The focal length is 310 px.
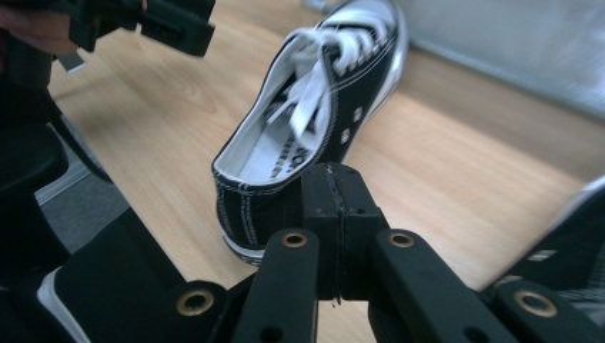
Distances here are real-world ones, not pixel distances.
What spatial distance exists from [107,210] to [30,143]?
2.669 feet

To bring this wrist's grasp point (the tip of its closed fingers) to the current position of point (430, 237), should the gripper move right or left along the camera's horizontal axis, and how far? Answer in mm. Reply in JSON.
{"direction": "right", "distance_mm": 71}

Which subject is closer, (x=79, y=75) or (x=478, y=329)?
(x=478, y=329)

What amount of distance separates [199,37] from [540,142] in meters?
0.248

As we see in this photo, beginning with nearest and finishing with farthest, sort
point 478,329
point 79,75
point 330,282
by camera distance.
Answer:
point 478,329 → point 330,282 → point 79,75

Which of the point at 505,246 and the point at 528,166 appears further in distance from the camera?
the point at 528,166

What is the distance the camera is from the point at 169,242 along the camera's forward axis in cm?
21.2

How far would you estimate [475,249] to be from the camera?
0.611 ft

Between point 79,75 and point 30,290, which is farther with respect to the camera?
point 79,75

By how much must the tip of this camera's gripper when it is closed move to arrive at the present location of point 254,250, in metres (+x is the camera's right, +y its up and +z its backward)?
(-0.035, -0.038, -0.062)

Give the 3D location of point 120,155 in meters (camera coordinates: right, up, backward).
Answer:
(-0.154, 0.014, -0.263)

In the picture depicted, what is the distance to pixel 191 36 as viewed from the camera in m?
0.193

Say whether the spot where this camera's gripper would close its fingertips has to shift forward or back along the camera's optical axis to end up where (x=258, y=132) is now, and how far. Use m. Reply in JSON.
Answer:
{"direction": "forward", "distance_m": 0.079}

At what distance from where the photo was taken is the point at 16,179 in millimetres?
279

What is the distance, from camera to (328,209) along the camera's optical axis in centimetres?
8.2

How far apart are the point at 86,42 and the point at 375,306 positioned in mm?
216

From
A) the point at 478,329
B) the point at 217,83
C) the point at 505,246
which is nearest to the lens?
the point at 478,329

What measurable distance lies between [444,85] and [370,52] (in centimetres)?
9.7

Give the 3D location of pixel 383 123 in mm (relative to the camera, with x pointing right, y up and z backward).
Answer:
(65, 38, -250)

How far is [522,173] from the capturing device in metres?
0.211

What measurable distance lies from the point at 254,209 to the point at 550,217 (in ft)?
0.597

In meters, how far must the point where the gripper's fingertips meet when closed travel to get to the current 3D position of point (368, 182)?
0.115

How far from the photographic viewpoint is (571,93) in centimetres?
24.2

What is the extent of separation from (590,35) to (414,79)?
165mm

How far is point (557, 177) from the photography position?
0.677 ft

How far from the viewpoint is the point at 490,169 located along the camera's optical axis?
21.6 cm

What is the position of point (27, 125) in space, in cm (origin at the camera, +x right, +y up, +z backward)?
(-28.8, 4.8, -32.3)
